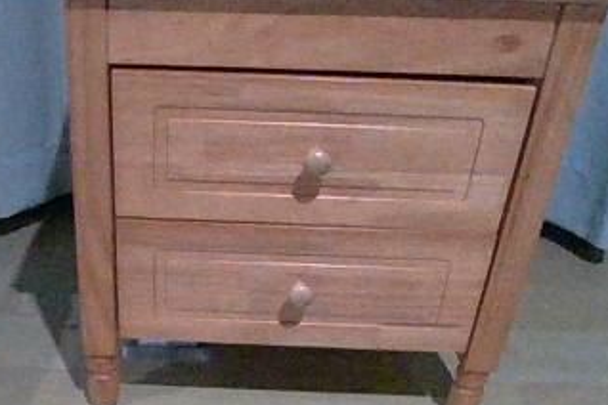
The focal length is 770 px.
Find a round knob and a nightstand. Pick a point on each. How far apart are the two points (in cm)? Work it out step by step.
Round knob: pixel (318, 165), depth ≈ 67.4 cm
Nightstand: pixel (322, 104), depth ≈ 64.9 cm
Difference across the image ≈ 4.8 cm
Depth difference = 67.4 − 64.9 = 2.5 cm
Total distance = √(difference across the image² + depth difference²) = √(4.8² + 2.5²) = 5.4 cm
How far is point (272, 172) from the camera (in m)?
0.681
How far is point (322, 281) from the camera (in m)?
0.739
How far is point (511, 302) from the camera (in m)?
0.740
